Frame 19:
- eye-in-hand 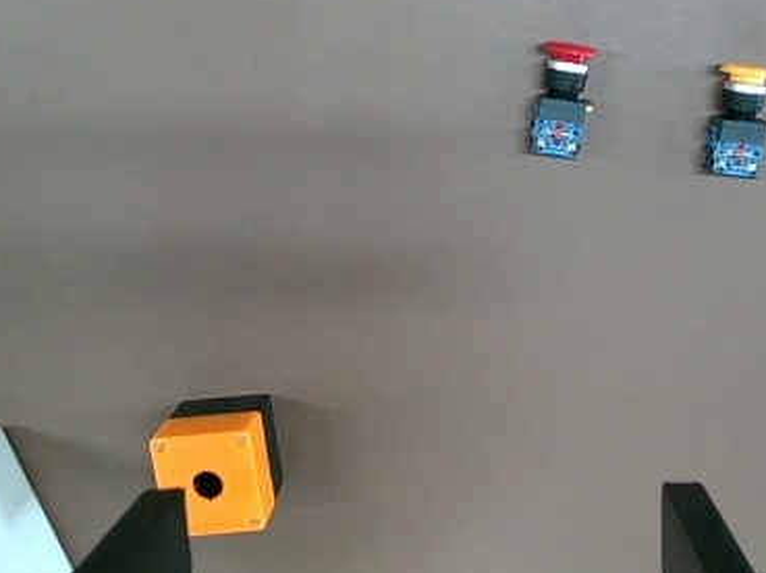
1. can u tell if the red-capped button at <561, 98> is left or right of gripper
right
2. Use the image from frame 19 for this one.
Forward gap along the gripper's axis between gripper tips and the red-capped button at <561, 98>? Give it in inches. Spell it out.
sixteen inches
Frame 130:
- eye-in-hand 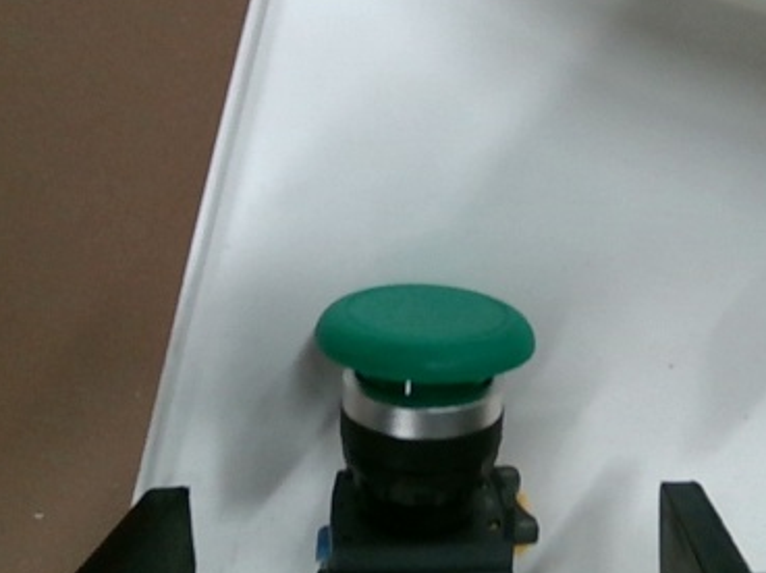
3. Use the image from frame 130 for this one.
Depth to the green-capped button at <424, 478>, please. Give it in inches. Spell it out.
five inches
